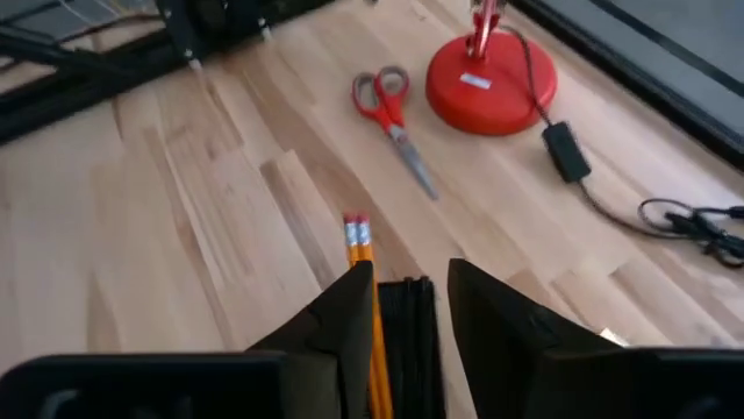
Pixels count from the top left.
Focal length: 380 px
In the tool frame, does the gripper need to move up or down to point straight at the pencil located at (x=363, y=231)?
down
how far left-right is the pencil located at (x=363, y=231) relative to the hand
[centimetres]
left: 2.1 centimetres
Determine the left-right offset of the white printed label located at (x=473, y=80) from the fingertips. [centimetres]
right: 9.5 centimetres
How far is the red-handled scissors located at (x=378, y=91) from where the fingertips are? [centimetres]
around 38.3 centimetres
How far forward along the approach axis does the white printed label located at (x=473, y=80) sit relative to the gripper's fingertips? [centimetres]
around 35.7 centimetres
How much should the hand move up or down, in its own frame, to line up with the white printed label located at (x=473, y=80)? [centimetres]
up: 4.3 centimetres
